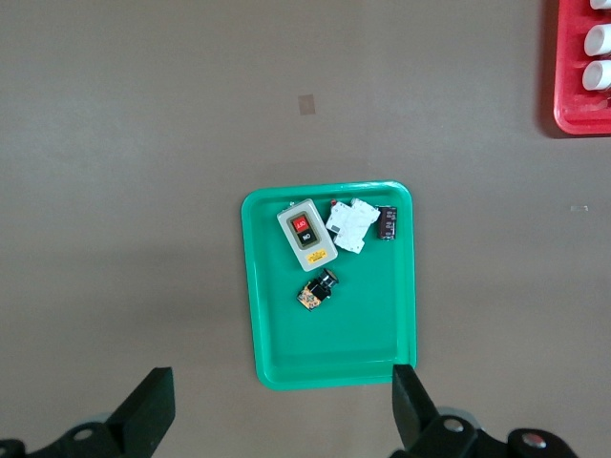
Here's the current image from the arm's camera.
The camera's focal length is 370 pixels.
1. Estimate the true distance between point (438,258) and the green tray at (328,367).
Best guess: 10.3 inches.
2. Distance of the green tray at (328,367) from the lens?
The camera is 24.7 inches from the green tray at (328,367).
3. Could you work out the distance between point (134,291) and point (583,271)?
Roughly 29.7 inches.
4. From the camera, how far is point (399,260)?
Maybe 23.7 inches.
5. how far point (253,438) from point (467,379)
Close to 15.4 inches.
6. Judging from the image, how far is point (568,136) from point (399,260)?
I get 13.1 inches.
